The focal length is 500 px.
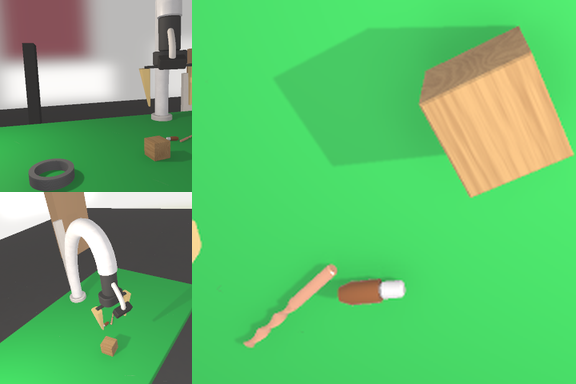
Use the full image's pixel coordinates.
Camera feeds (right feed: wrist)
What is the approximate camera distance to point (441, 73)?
0.22m

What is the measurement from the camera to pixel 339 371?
352 millimetres

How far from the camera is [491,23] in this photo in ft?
0.74

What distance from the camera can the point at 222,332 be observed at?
0.34m

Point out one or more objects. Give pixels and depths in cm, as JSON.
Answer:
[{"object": "plug", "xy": [370, 290], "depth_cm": 29.7}, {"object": "block", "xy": [494, 114], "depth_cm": 19.6}]

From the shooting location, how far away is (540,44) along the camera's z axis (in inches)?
8.88
